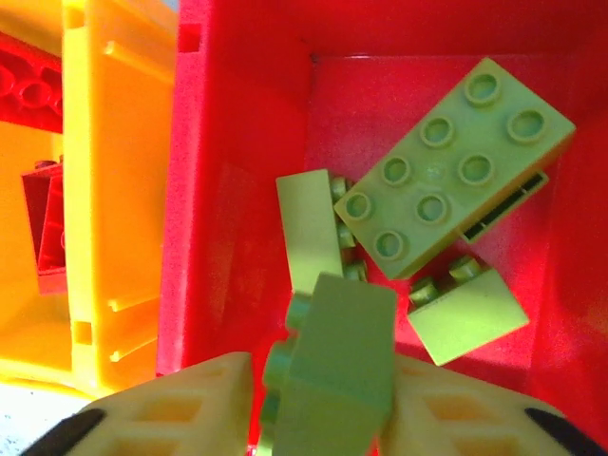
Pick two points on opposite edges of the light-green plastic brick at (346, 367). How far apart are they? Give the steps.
Actual span ≈ 2.5 cm
Edge pixels: (266, 362), (393, 371)
Span in the image = √((393 − 266)² + (371 − 362)²) = 127 px
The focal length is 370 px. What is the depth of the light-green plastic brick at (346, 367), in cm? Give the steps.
Depth = focal length × actual span / span in the image = 370 × 2.5 / 127 = 7.3 cm
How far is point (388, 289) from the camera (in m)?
0.083
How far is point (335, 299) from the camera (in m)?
0.080
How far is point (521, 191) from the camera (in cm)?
11.7
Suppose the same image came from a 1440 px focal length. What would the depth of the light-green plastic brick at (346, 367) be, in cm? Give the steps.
Depth = focal length × actual span / span in the image = 1440 × 2.5 / 127 = 28.3 cm
